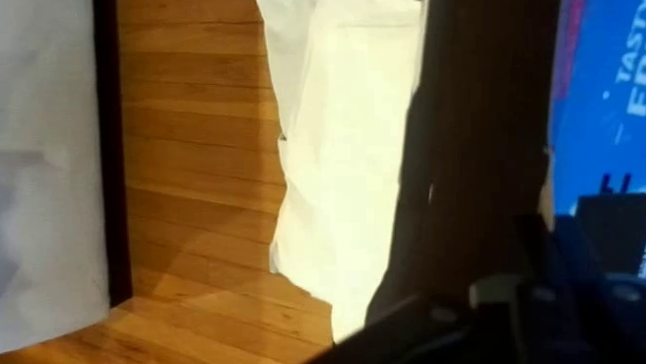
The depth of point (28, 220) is 1.64 metres.
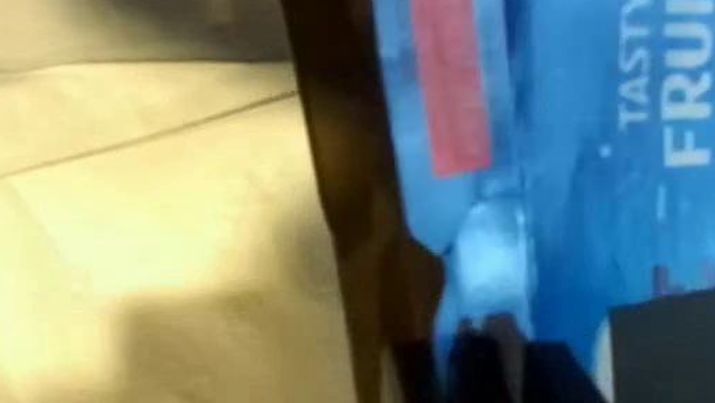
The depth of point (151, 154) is 0.19 metres.
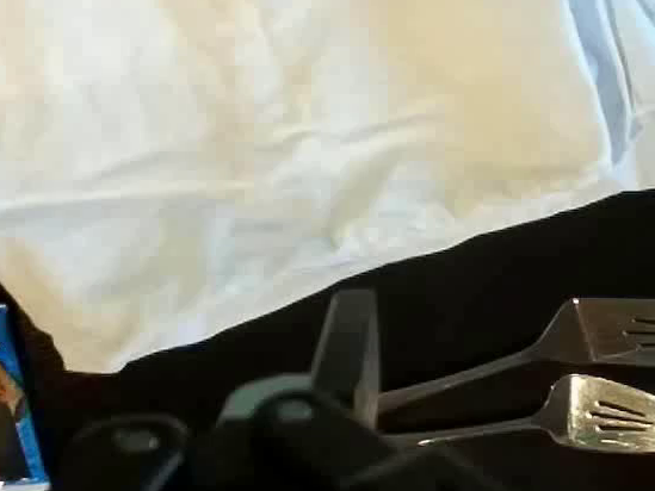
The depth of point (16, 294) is 0.49 metres.
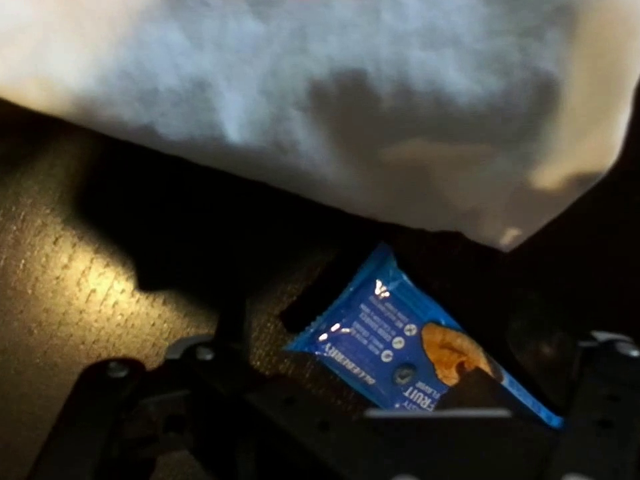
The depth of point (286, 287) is 0.17 metres.
